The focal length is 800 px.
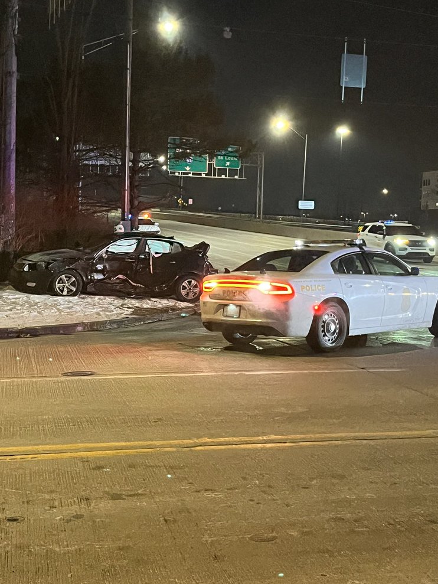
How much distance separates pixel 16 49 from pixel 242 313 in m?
12.5

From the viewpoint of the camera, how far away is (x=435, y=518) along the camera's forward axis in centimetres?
506

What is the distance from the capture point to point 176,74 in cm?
4421

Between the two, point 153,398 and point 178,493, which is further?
point 153,398

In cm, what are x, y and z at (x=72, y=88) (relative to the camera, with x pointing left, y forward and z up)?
(596, 3255, 825)

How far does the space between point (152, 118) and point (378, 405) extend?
1474 inches

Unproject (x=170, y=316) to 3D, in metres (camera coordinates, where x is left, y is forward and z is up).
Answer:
(1.00, 16.43, -0.51)

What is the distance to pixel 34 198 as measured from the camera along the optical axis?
3005 centimetres

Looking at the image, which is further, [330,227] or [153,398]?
[330,227]

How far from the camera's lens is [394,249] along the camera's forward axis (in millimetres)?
33494

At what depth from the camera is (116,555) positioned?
440 cm

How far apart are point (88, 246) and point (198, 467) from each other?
18.8 meters

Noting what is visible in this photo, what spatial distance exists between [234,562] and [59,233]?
22.1 m

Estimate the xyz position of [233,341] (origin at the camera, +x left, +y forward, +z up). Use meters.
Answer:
(-0.22, 12.41, -0.76)

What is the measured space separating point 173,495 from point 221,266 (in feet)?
77.3

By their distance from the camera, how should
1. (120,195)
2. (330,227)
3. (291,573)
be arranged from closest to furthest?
(291,573)
(120,195)
(330,227)

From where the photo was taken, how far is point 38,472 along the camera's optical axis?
586cm

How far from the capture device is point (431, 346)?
12.5 meters

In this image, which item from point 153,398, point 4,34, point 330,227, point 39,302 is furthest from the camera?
point 330,227

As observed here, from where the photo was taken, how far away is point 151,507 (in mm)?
5162

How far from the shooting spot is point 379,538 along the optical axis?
15.5ft

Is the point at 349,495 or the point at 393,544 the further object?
the point at 349,495

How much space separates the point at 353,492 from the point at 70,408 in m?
3.44
